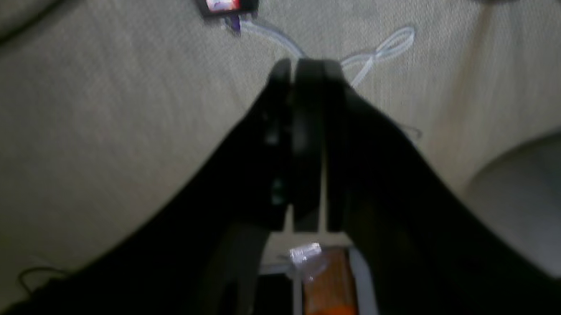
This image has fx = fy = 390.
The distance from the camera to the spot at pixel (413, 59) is 25.5 centimetres.
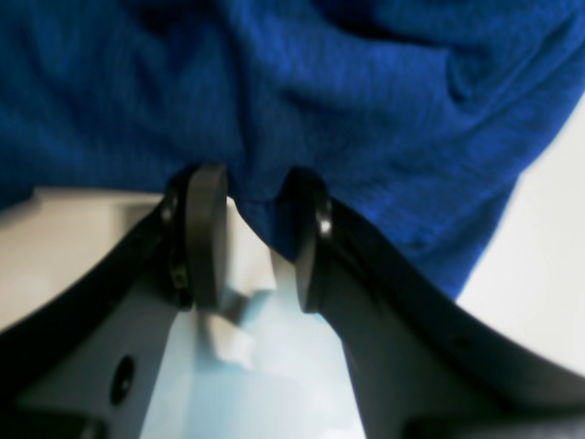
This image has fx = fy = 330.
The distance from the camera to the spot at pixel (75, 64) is 9.8 centimetres.
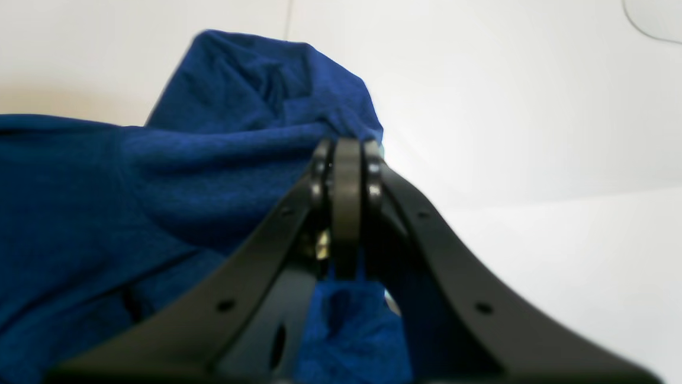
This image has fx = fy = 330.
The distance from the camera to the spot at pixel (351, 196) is 9.6 centimetres.
